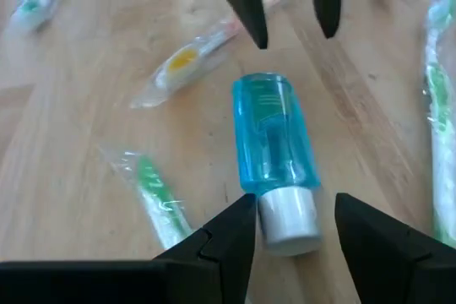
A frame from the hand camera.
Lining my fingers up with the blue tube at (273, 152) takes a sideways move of 0.008 metres left.
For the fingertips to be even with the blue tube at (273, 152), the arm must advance 0.012 metres.
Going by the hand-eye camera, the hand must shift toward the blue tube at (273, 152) up.
